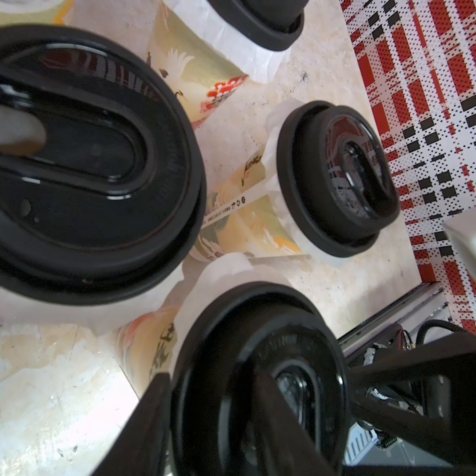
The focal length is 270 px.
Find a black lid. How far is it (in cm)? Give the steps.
Position in the image: (72, 220)
Opposite edges: (48, 300), (63, 27)
Size in the image = √((63 − 48)² + (300 − 27)²) = 273 px
Real size ≈ 7.5 cm
Distance from the camera = focal length × real size / size in the image = 270 × 7.5 / 273 = 7.4 cm
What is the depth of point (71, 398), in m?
0.220
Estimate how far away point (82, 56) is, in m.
0.081
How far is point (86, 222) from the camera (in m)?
0.075
